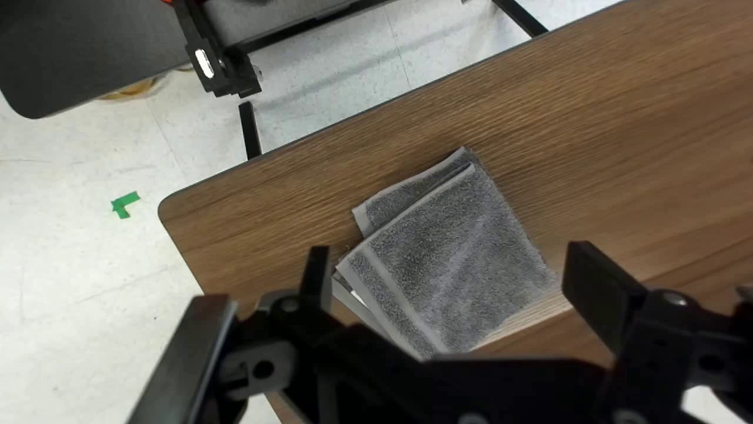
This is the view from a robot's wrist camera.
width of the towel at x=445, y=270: 7 inches
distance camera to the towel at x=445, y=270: 17 inches
